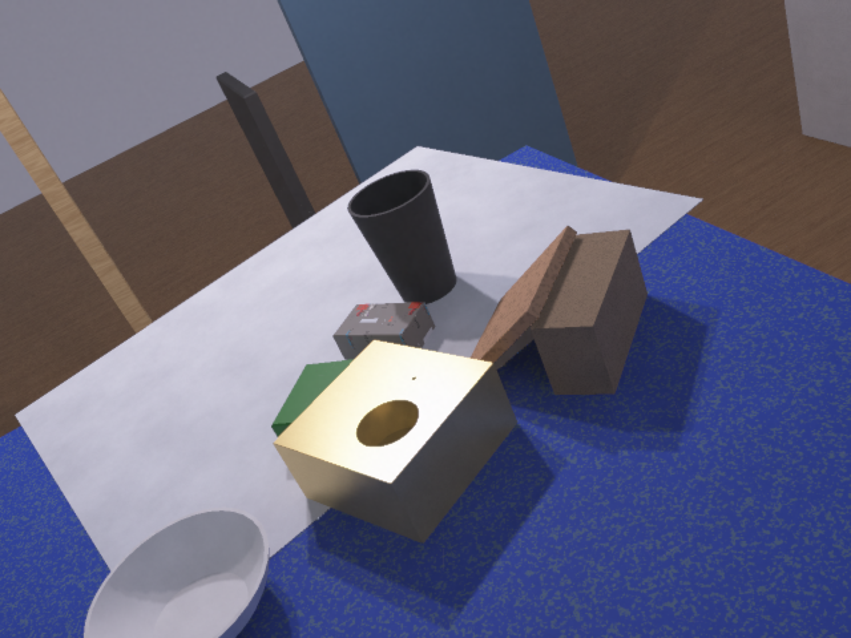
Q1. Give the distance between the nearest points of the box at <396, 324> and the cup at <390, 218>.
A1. about 0.029m

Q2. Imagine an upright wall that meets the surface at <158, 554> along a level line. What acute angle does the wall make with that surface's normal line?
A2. about 57 deg

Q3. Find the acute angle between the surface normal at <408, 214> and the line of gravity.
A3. about 84 deg

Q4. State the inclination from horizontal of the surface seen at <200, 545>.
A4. about 49 deg

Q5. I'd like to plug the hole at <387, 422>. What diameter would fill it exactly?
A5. about 0.046m

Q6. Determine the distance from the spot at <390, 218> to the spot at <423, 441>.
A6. about 0.248m

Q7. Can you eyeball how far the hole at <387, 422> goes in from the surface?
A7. about 0.027m

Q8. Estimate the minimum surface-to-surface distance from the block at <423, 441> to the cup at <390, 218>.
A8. about 0.117m

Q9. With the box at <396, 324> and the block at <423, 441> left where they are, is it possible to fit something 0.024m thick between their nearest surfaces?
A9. yes

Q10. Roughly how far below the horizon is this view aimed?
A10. about 31 deg

